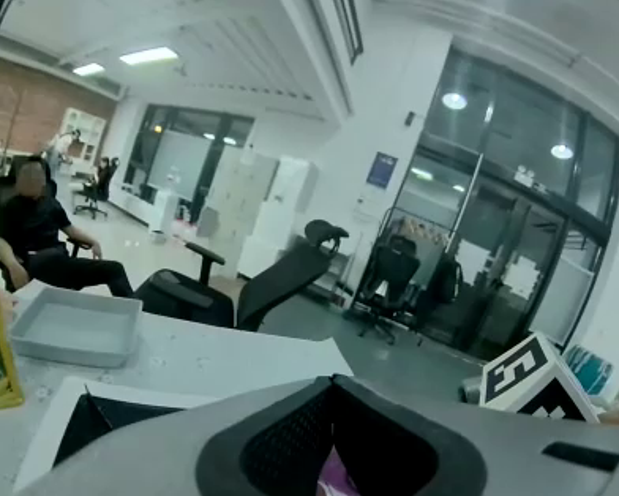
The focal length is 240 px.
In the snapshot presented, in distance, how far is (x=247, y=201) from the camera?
122.42 inches

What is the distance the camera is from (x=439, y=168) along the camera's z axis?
297.1 centimetres

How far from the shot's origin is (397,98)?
2.926 m

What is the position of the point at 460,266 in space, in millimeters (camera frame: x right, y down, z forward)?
(1943, 222, 2741)

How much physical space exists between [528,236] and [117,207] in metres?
7.633

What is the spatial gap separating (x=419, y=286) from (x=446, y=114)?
2555 mm

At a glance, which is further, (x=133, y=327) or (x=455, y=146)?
(x=455, y=146)

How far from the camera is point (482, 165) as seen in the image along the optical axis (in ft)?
9.197

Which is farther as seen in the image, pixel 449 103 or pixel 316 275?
pixel 449 103

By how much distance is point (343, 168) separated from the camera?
123.54 inches

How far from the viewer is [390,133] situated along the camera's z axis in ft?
9.738

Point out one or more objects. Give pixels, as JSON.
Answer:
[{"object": "stove", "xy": [111, 422]}]

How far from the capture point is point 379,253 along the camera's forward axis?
8.243 feet

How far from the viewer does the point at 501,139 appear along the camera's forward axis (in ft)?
8.952

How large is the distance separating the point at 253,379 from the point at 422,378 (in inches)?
90.37

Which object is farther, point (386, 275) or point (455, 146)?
point (455, 146)

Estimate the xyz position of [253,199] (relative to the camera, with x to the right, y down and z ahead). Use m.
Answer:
(-0.737, -0.635, 3.089)

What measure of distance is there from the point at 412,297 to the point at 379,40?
3912 millimetres
